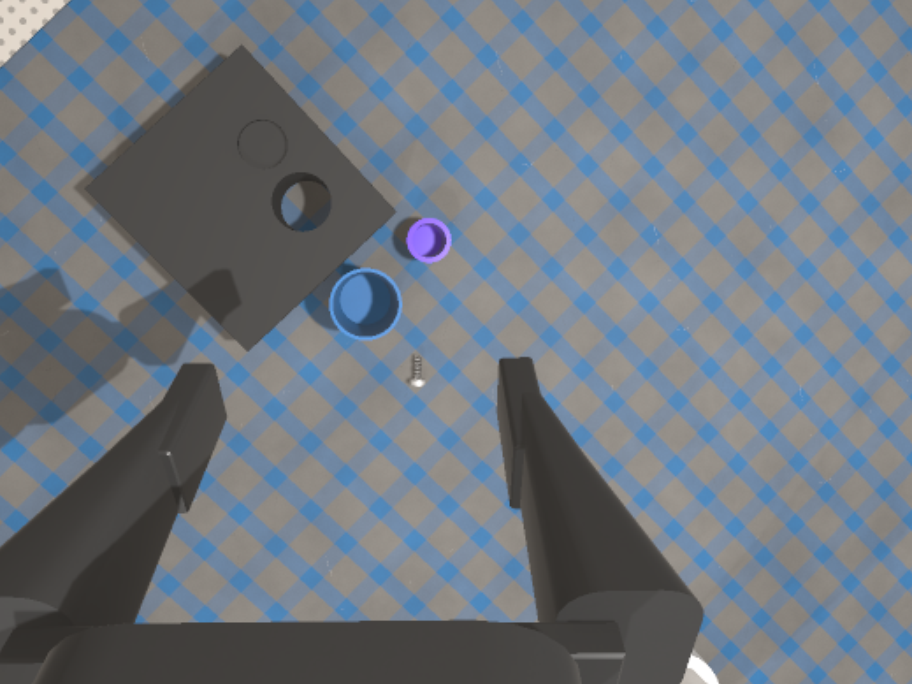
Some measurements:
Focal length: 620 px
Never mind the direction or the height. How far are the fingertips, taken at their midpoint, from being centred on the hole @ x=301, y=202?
approximately 81 millimetres
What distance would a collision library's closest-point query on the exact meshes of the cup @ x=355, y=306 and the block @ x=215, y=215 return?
approximately 7 millimetres
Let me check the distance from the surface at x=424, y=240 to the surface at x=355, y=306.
approximately 73 millimetres
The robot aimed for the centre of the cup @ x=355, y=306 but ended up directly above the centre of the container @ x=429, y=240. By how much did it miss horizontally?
approximately 65 millimetres
